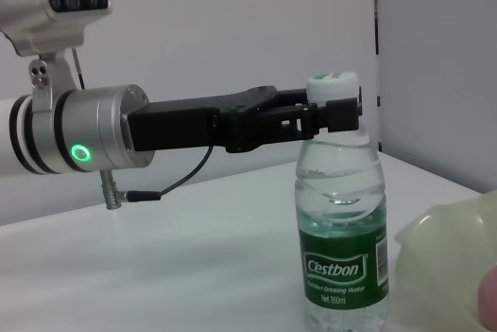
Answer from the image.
End to end, the white cap spans about 3.0 cm.
From where the picture was taken, the white cap is about 33.8 cm away.
